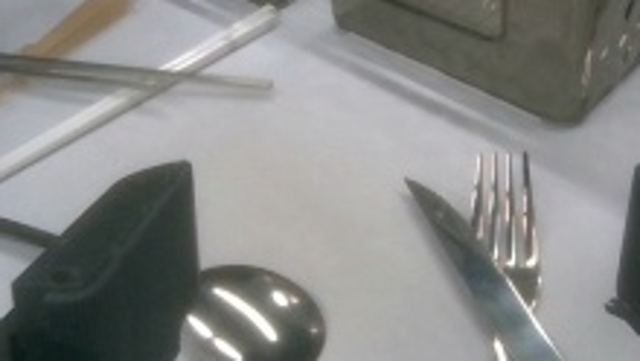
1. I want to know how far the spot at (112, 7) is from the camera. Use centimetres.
39.2 centimetres
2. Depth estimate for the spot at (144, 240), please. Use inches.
3.0 inches
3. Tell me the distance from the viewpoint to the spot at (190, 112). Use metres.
0.315 metres
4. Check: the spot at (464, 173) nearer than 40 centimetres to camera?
yes
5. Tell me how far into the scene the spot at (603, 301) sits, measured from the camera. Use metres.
0.204 metres
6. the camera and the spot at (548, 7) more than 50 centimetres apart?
no
